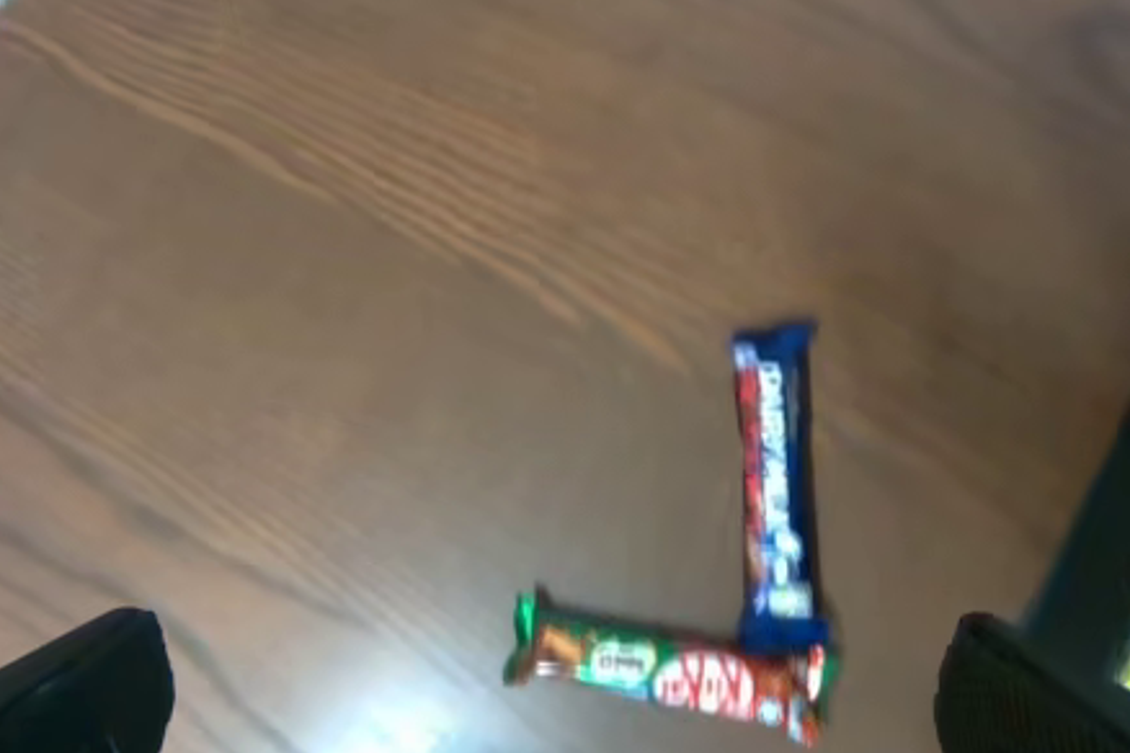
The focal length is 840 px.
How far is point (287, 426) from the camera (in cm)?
43.6
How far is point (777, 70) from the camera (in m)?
0.446
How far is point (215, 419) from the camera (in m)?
0.444
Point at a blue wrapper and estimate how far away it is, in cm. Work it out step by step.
Location: (783, 622)
Endpoints: (778, 329), (784, 651)
Apparent size = √((784 − 778)² + (651 − 329)²) = 322 px
Real size ≈ 14.3 cm
Depth = focal length × real size ÷ apparent size = 840 × 14.3 ÷ 322 = 37.3 cm
